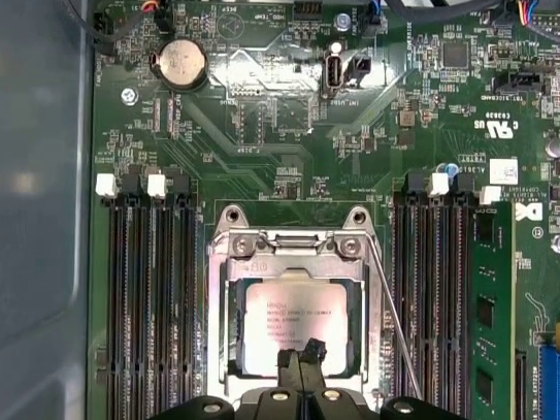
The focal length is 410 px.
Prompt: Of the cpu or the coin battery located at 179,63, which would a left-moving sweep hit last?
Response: the coin battery

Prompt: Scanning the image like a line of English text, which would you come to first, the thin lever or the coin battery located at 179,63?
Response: the coin battery

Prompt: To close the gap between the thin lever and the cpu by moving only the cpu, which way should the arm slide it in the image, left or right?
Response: right

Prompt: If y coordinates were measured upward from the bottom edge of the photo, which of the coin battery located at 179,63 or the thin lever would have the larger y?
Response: the coin battery

